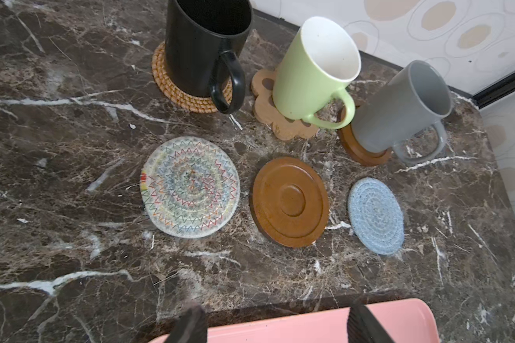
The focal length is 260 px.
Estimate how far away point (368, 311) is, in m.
0.09
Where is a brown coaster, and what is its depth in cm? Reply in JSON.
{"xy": [363, 152], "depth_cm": 41.1}
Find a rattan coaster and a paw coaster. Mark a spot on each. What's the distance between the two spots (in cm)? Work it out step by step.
Rattan coaster: at (186, 96), depth ≈ 31.7 cm
Paw coaster: at (286, 130), depth ≈ 36.5 cm
Offset in the image plane ≈ 12.8 cm
Depth offset = 36.5 - 31.7 = 4.8 cm
Distance = sqrt(offset in the image plane^2 + depth offset^2) = sqrt(12.8^2 + 4.8^2) = 13.7 cm
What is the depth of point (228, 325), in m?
0.25
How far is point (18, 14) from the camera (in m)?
0.27
